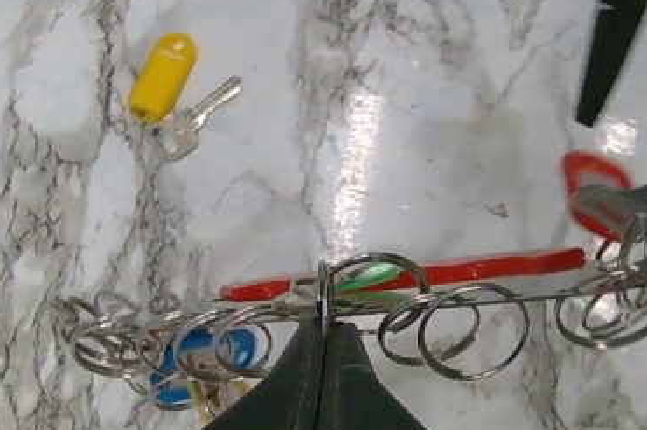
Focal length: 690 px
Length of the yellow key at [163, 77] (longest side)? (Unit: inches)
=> 1.9
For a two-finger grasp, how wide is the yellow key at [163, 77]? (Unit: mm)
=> 22
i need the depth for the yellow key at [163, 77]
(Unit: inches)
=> 13.0
